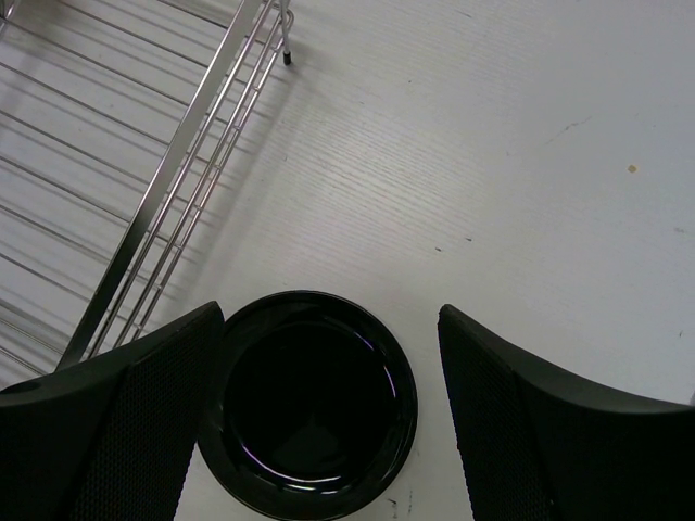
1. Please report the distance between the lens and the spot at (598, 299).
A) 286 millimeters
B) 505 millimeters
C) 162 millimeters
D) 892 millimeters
A
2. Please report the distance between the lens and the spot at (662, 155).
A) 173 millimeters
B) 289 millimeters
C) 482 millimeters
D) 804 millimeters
B
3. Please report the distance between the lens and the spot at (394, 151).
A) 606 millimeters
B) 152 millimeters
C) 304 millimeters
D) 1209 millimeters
C
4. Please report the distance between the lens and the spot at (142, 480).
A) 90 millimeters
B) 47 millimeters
A
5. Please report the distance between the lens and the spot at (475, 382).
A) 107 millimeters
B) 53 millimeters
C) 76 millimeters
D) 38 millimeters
A
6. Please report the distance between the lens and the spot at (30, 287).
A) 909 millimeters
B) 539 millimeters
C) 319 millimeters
C
